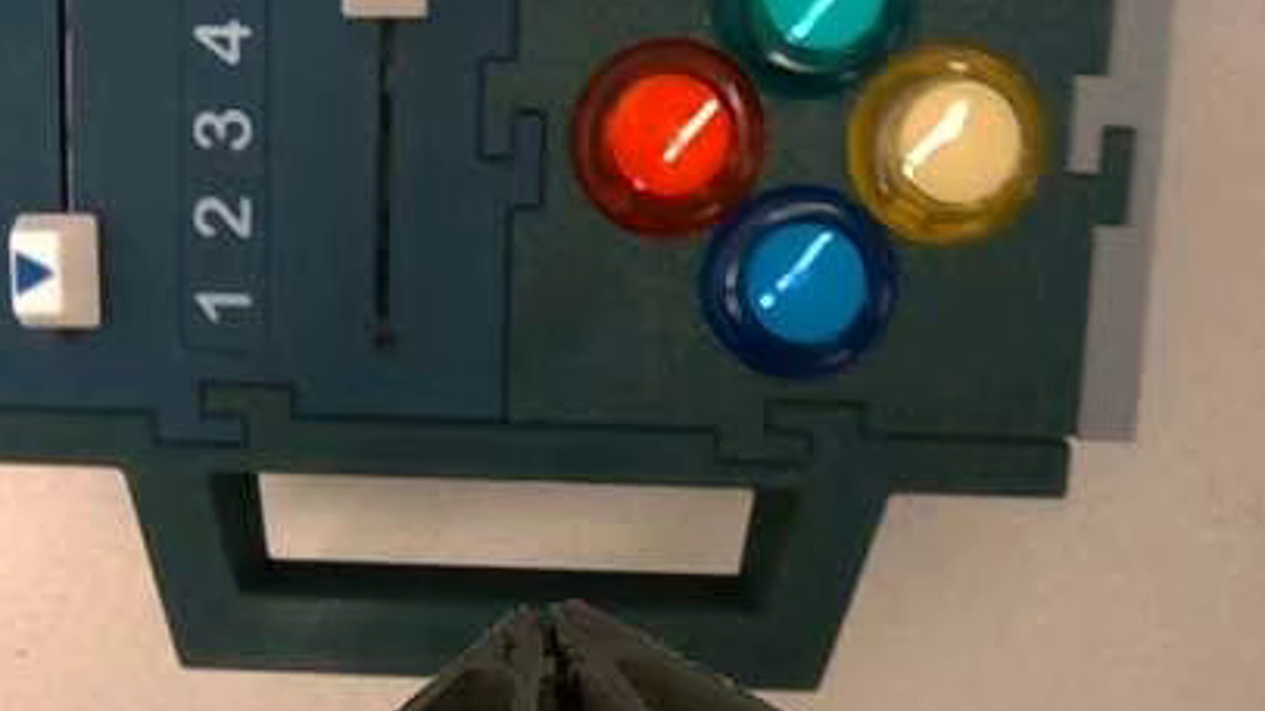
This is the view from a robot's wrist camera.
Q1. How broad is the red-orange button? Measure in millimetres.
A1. 33 millimeters

